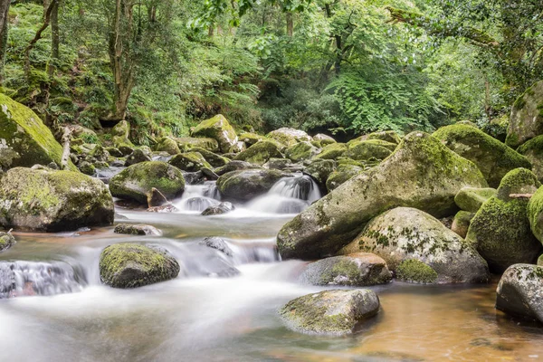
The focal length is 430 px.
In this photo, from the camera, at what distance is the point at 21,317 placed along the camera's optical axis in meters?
4.35

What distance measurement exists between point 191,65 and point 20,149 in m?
9.65

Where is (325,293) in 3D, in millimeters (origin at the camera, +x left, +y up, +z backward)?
(-543, -1135, -4324)

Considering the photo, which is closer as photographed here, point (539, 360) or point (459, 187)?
point (539, 360)

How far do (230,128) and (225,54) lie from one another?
21.4ft

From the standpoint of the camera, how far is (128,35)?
52.0ft

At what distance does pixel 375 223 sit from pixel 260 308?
2204 millimetres

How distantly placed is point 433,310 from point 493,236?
1665 mm

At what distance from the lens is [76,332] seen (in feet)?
13.7

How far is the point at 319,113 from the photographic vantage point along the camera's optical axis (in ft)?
87.7

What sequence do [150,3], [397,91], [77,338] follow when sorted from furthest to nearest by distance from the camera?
[397,91] → [150,3] → [77,338]

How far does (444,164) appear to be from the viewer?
22.0 ft

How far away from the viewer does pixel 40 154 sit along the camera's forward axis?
9.06m

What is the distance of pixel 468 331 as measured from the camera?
3932 mm

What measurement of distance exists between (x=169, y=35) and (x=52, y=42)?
4968 mm

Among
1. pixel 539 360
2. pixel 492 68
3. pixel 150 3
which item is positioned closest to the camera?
pixel 539 360

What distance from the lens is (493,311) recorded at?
4.41 metres

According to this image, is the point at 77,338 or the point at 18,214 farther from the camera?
the point at 18,214

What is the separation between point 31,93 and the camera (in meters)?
14.2

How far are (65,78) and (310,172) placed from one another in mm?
13029

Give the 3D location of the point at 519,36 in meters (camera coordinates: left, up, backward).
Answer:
(-4.42, 2.57, -7.63)

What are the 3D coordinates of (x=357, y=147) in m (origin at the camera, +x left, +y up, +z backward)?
(-2.75, 1.05, -13.66)

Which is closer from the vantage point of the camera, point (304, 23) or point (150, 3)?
point (150, 3)
